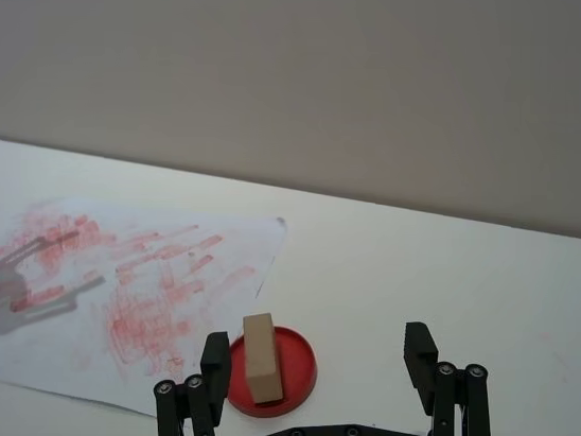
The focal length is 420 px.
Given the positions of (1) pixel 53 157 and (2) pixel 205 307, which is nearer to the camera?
(2) pixel 205 307

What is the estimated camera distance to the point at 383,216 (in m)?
0.401

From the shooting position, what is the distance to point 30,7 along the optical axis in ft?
1.486

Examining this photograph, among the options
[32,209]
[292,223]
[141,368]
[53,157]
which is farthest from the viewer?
[53,157]

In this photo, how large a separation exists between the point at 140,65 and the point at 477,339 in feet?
1.340

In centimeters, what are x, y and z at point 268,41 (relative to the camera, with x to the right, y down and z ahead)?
(-1.9, -15.3, 36.9)

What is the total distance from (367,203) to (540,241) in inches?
6.29

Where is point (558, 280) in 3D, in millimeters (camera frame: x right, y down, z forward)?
(217, 51, 326)

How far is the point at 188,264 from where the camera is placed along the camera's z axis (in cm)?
37.6

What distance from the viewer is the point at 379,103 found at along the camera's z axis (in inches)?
14.28

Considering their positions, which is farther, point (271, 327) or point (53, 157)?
point (53, 157)

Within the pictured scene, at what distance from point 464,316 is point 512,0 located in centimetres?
22.5

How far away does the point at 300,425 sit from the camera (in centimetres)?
25.2

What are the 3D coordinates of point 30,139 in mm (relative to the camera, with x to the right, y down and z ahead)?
(-363, -109, 598)

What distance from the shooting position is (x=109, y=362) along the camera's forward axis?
29.8 cm

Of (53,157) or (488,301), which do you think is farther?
(53,157)

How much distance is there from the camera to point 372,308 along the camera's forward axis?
324mm

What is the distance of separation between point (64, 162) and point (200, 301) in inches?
12.79

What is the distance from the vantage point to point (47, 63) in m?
0.494

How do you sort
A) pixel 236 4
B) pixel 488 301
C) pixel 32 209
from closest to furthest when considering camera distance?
1. pixel 488 301
2. pixel 236 4
3. pixel 32 209

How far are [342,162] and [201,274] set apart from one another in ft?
0.570

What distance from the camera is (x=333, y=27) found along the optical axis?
1.110 feet

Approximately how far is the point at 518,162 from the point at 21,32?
533mm
